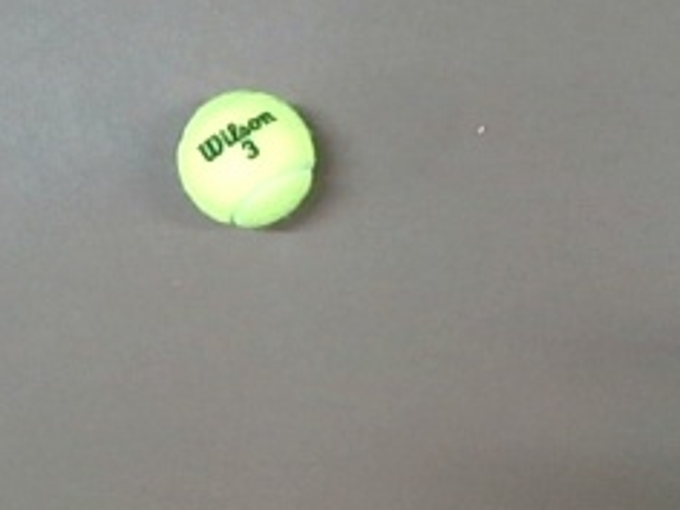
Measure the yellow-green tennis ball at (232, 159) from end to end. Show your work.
Real size ≈ 6.7 cm
Endpoints: (180, 159), (315, 159)
Size in pixels = 315 − 180 = 135 px
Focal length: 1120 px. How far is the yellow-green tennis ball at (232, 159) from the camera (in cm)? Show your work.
Distance from the camera = focal length × real size / size in pixels = 1120 × 6.7 / 135 = 55.6 cm
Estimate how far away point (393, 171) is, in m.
0.60
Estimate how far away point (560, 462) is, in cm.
61.4
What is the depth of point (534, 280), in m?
0.60
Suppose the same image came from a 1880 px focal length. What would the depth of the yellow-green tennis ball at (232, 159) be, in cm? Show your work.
Distance from the camera = focal length × real size / size in pixels = 1880 × 6.7 / 135 = 93.3 cm
